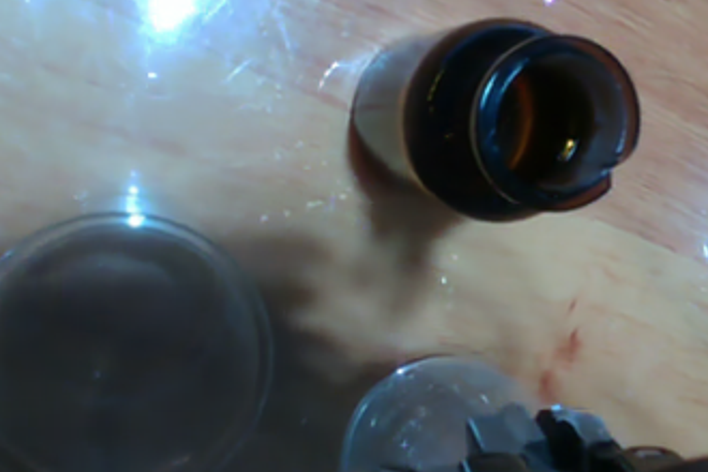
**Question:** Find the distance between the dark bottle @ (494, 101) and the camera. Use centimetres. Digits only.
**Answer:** 22.6

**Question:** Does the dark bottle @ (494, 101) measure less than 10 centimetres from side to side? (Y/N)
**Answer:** Y

